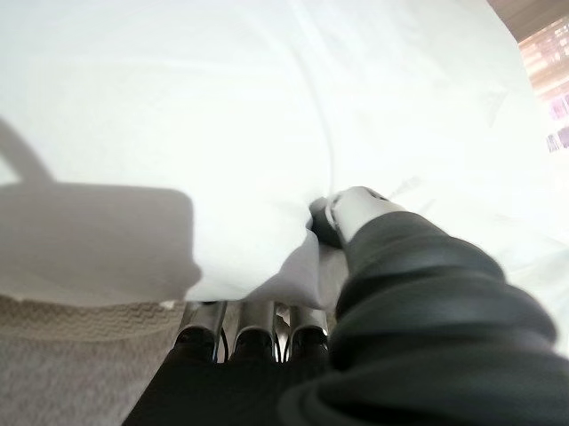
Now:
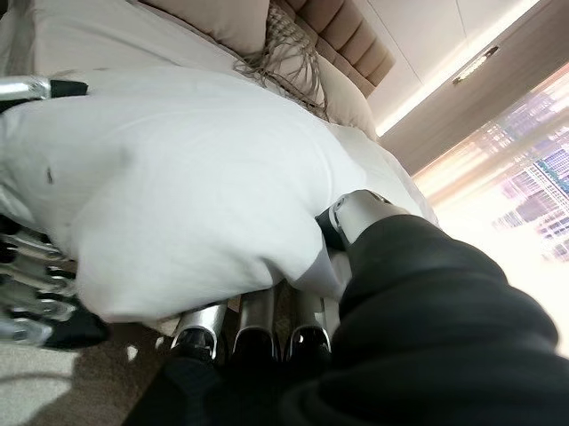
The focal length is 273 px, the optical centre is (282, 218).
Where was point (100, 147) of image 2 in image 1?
out of view
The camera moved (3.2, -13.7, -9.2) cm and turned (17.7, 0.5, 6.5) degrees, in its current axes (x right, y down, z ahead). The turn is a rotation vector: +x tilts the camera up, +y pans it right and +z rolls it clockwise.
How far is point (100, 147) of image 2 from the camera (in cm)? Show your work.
Match in image 1: out of view, so can't triangulate
Depth by eye ≈ 9.5 cm
